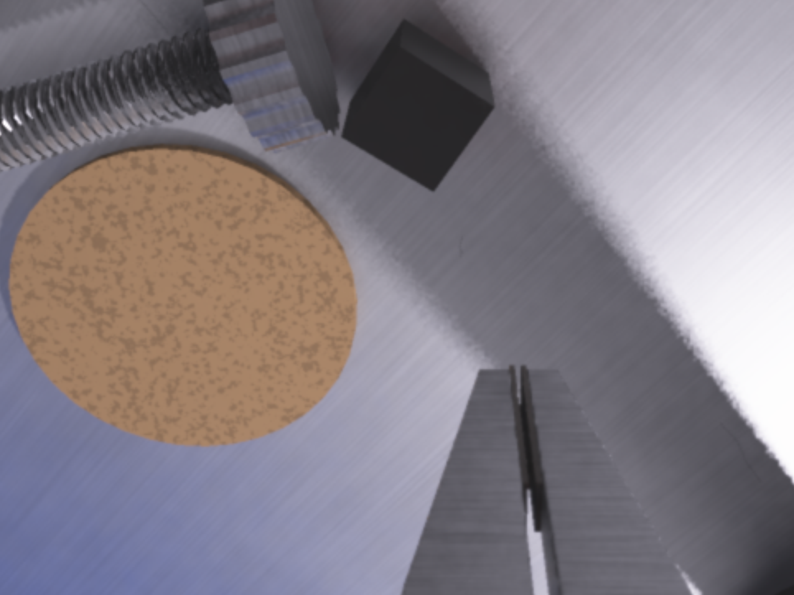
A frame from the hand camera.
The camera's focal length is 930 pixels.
Q: What side-to-side motion aligns the claw with the coaster at pixel (183, 295)? (in millimetres)
A: Left by 89 mm.
Q: What translation of the gripper, in its own frame, lands the fingertips on the bolt at pixel (180, 76)? (in millimetres)
A: Left by 74 mm; up by 24 mm; forward by 89 mm.
Q: left or right for the block at pixel (419, 106)
A: Left.
